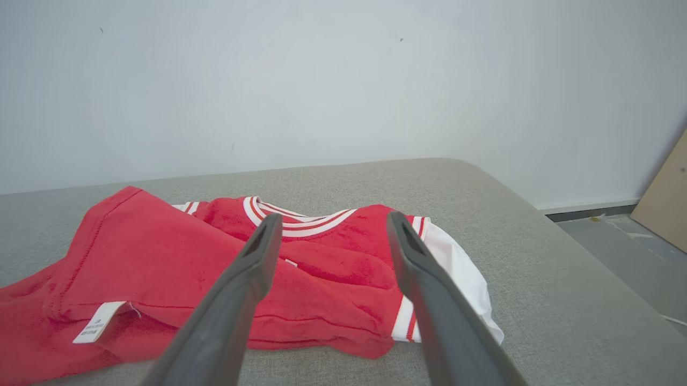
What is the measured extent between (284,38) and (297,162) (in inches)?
10.22

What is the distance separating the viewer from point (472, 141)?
2.237 ft

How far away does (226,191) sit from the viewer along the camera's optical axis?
1.311 ft

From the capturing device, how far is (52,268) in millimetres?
254

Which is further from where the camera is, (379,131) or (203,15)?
(379,131)

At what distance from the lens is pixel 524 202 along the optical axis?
0.394m

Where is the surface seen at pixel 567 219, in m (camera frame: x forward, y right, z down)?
(0.902, 0.791, 0.019)

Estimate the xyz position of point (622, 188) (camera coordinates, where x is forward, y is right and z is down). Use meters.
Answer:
(0.861, 0.964, -0.086)

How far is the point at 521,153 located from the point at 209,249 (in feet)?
2.689

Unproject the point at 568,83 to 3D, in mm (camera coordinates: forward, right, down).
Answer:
(635, 566, -330)

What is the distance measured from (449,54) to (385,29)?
15.5cm

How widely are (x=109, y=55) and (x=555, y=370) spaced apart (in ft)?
2.648

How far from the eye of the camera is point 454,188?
41.0 centimetres

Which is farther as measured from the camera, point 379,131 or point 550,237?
point 379,131

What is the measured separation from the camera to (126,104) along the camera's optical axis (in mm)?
530

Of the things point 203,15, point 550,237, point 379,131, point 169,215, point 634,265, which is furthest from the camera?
point 634,265

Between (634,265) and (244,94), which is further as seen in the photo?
(634,265)

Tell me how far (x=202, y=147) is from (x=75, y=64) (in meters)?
0.273

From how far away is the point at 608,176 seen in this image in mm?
820

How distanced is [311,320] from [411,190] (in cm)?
26.7

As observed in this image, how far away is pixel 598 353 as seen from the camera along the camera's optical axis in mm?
205

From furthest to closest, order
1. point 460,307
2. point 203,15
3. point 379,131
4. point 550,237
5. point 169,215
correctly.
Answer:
point 379,131, point 203,15, point 550,237, point 169,215, point 460,307

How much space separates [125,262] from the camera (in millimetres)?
208
